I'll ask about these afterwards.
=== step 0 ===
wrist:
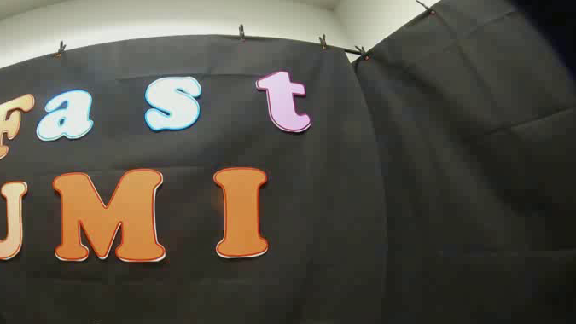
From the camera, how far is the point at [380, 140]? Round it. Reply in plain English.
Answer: 107 centimeters from the camera.
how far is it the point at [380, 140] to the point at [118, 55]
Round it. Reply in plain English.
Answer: roughly 109 centimeters
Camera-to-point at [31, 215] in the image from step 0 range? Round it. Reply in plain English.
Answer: Roughly 56 centimeters.
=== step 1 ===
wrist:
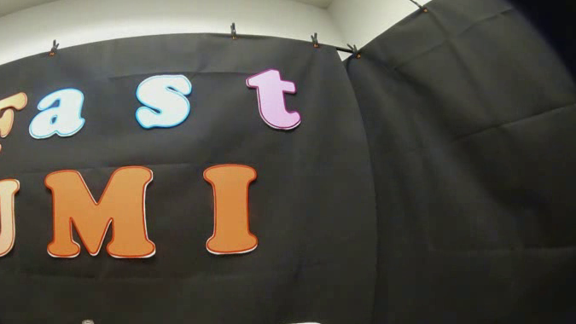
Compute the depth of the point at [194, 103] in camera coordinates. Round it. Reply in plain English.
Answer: Close to 88 centimeters.
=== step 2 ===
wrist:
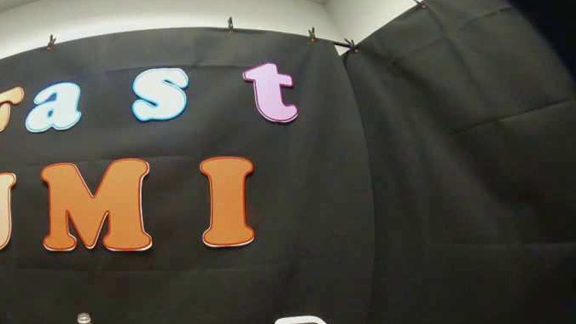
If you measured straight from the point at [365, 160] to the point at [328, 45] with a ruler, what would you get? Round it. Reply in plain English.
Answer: Just about 66 centimeters.
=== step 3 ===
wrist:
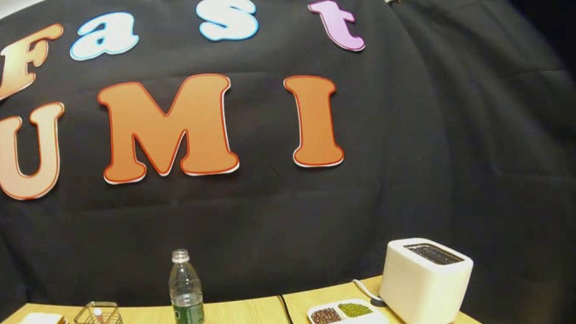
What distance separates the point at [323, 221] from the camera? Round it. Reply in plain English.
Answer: It's 78 centimeters away.
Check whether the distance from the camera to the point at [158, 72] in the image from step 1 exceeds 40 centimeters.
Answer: Yes
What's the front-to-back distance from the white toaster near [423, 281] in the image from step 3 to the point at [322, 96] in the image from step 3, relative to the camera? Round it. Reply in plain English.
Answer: Roughly 39 centimeters farther from the camera.
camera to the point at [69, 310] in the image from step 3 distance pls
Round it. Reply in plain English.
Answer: I'd say 44 centimeters.
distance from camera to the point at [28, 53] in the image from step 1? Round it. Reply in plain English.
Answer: Roughly 75 centimeters from the viewpoint.
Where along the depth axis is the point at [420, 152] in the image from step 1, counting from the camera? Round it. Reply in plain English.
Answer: Roughly 90 centimeters from the viewpoint.
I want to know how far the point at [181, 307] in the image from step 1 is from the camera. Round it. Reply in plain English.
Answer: The camera is 67 centimeters from the point at [181, 307] in the image from step 1.
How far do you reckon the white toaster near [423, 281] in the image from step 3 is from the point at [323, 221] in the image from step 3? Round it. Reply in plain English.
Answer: Around 39 centimeters.
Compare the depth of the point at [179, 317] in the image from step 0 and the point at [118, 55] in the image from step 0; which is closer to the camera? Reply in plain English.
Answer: The nearer one is the point at [179, 317] in the image from step 0.
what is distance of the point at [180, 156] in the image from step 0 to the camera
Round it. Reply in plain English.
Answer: Around 80 centimeters.
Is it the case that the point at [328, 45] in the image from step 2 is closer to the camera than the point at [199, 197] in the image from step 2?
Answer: No
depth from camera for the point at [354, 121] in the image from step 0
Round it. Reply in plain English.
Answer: Its depth is about 107 centimeters.
